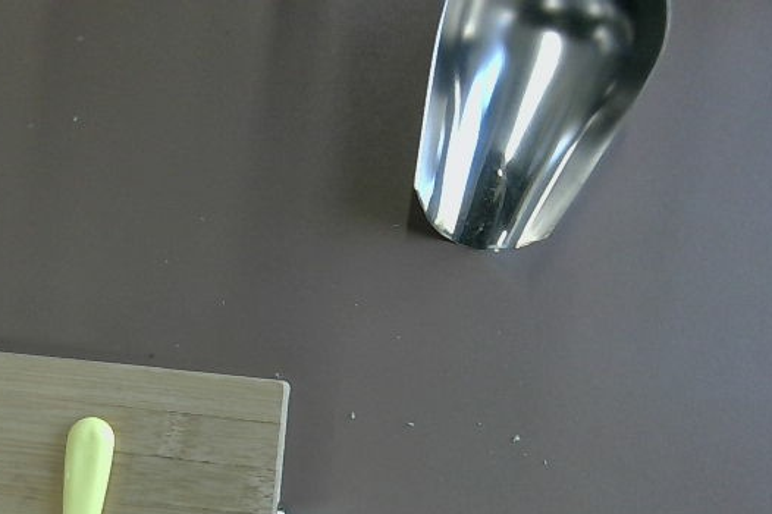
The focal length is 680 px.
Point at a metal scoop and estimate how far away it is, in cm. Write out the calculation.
Position in the image: (534, 80)
Endpoints: (425, 103), (616, 130)
Size in the image = sqrt((616 - 425)^2 + (130 - 103)^2) = 193 px
Real size: about 8.9 cm
Depth = focal length * real size / size in the image = 680 * 8.9 / 193 = 31.4 cm
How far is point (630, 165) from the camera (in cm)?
33.5
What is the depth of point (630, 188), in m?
0.34
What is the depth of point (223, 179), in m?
0.35
